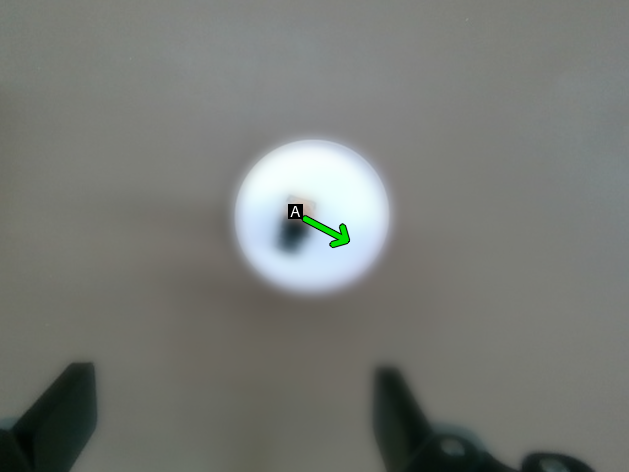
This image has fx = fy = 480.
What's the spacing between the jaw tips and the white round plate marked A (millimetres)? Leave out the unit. 437
